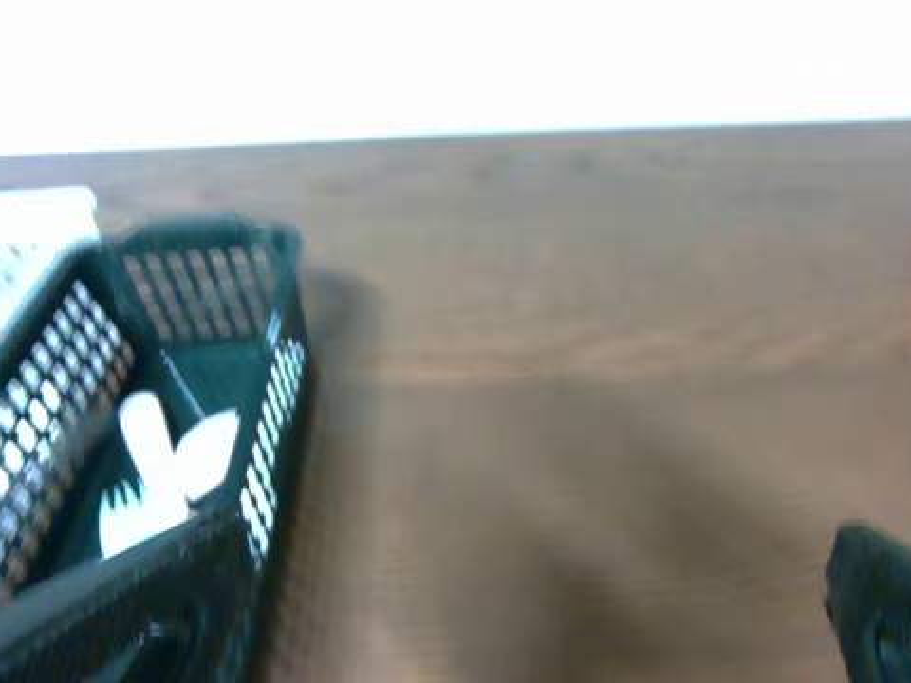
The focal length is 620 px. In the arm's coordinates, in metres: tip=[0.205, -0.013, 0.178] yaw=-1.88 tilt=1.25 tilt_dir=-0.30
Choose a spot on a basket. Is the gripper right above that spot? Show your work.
Basket: at (162, 313)
Spot straight below the gripper: below the picture
Offset right in the picture ≈ -0.234 m
Offset up in the picture ≈ 0.235 m
Picture right, in the arm's axes = (cos(yaw), sin(yaw)) = (cos(-1.88), sin(-1.88)) = (-0.304, -0.953)
Picture up, in the arm's axes = (-sin(yaw), cos(yaw)) = (0.953, -0.304)
Move = offset right × picture right + offset up × picture up = -0.234 × (-0.304, -0.953) + 0.235 × (0.953, -0.304) = (0.295, 0.152) m
Target = tip + move = (0.205, -0.013) + (0.295, 0.152) = (0.500, 0.139) m
Distance to move = √(0.295² + 0.152²) = 0.332 m
Lined up (within 0.02 m)? 0.332 ≥ 0.02, so no
